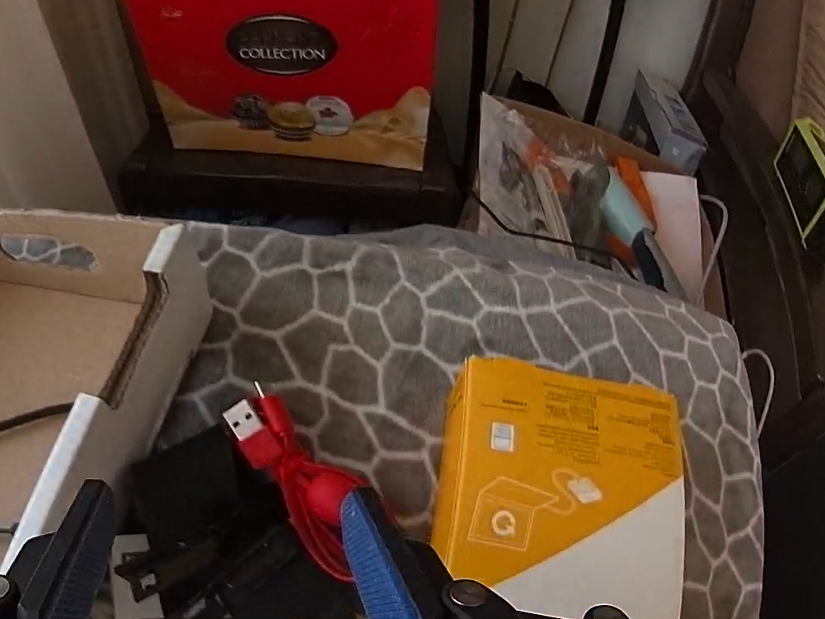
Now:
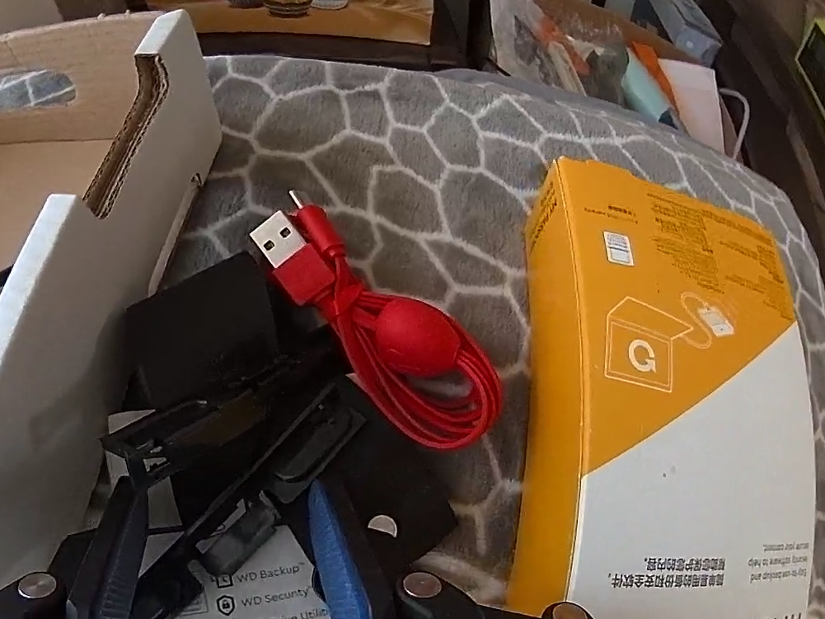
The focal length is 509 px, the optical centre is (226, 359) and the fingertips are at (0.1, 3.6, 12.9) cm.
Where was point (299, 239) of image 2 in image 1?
[258, 422]
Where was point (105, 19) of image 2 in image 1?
[121, 219]
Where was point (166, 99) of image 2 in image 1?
[166, 306]
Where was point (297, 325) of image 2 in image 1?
[255, 479]
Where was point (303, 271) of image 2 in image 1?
[260, 446]
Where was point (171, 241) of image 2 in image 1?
[167, 405]
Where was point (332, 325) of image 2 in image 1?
[279, 483]
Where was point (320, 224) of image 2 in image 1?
[275, 410]
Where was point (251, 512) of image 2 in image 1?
[209, 607]
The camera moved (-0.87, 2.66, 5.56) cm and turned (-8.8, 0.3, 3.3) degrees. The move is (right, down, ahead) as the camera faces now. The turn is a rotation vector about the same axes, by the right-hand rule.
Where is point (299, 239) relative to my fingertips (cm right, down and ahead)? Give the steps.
In image 1: (258, 422)
Lens distortion: small
Without the rotation = (258, 422) rotated by (8.8, -0.3, -3.3) degrees = (256, 342)
Disparity in y = 342 - 239 = 103 px
Pixels from centre = 342 - 359 = -17 px
Depth = (focal length * move down - pixels from centre * move ahead) / disparity = (509 * 2.66 - (-17) * 5.56) / 103 = (1353.94 - (-94.52)) / 103 = 1448.46 / 103 = 14.1 cm
Right of the camera = (x - centre x) * depth / focal length = (299 - 226) * 14.1 / 509 = 2.0 cm
Down from the camera = (y - centre y) * depth / focal length = (239 - 359) * 14.1 / 509 = -3.3 cm
Offset = (right, down, depth) - fingertips = (2.0, -3.3, 14.1) - (0.1, 3.6, 12.9) = (1.9, -6.9, 1.2) cm
Between the fingers? no
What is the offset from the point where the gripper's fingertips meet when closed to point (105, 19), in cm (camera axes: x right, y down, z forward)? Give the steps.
In image 1: (121, 219)
Lens distortion: too large to triangulate
Depth by eye ~ 13.9 cm
Right of the camera ~ -4.0 cm
Down from the camera ~ -11.4 cm
Offset = (right, down, depth) - fingertips = (-4.0, -11.4, 13.9) - (0.1, 3.6, 12.9) = (-4.1, -15.0, 1.0) cm
Between the fingers? no
